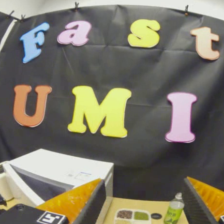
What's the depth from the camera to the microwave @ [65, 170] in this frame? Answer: 55.7 cm
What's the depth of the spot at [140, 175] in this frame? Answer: 82.0 cm
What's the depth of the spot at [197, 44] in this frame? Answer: 78.3 cm
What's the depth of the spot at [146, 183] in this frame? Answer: 80.9 cm
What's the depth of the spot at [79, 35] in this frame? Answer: 92.9 cm
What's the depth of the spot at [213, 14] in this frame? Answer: 75.3 cm
